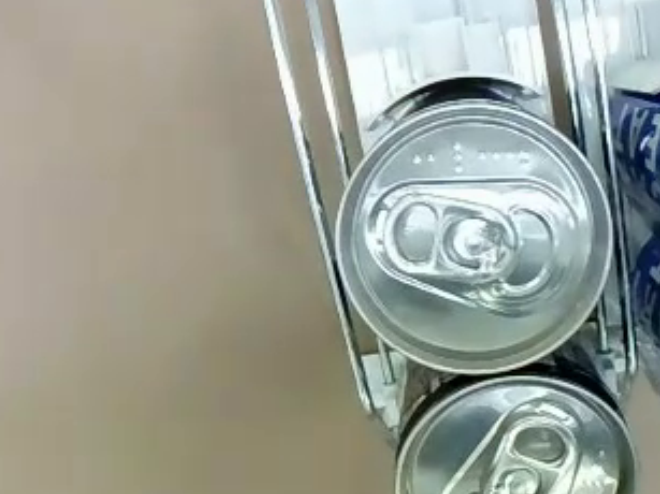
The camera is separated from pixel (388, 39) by ten inches.
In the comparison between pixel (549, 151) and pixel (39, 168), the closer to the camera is pixel (549, 151).
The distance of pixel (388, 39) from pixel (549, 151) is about five inches.
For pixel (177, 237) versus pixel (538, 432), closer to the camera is pixel (538, 432).
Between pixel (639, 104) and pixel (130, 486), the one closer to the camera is pixel (639, 104).
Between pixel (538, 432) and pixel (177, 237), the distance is seven inches.
